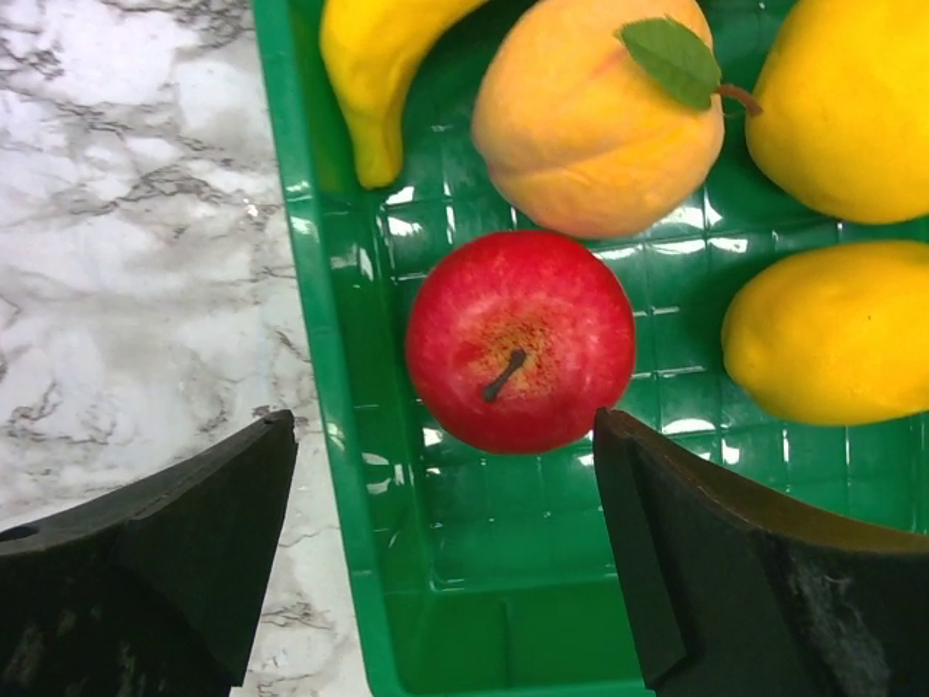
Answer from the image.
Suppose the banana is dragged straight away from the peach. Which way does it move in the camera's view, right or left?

left

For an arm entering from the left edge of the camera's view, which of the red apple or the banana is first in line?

the banana

